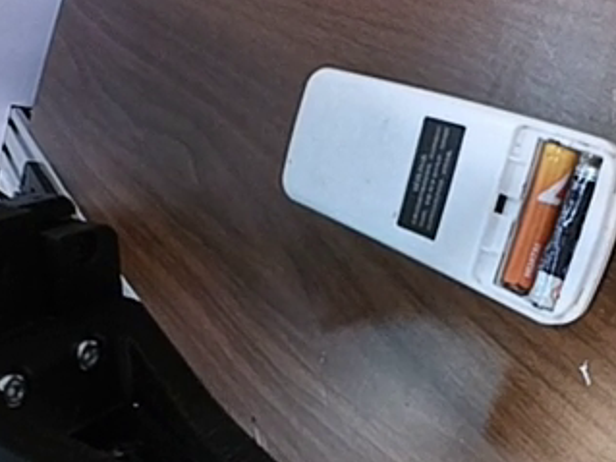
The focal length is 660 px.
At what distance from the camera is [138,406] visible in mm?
144

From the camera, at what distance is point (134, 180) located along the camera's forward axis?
39.6cm

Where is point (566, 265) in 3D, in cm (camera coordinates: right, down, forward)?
(7.1, 0.9, 17.2)

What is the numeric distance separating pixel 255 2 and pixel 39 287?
210mm

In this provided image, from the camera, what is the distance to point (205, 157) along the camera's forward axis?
33.7 centimetres

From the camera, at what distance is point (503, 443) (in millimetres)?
196

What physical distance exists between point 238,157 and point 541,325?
17.5cm

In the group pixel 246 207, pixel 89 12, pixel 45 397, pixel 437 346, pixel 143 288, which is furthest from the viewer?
pixel 89 12

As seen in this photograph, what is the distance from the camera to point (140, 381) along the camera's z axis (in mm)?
141

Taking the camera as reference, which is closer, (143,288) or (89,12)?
(143,288)

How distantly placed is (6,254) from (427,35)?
6.43 inches

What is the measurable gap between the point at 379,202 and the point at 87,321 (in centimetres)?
11.0

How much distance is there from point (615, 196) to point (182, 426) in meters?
0.12

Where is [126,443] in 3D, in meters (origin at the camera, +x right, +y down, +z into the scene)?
(-0.043, 0.050, 0.146)

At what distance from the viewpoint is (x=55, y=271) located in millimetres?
149

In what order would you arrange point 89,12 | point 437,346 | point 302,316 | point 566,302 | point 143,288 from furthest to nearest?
point 89,12
point 143,288
point 302,316
point 437,346
point 566,302

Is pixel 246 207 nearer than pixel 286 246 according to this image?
No

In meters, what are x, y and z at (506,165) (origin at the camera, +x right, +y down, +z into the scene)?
(0.058, -0.019, 0.185)

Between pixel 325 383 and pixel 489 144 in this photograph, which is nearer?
pixel 489 144

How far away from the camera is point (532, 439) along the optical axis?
18.8 centimetres

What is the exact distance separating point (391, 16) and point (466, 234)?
0.326 feet

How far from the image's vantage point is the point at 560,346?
0.606 ft

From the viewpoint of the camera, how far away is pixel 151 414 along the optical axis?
13.8cm
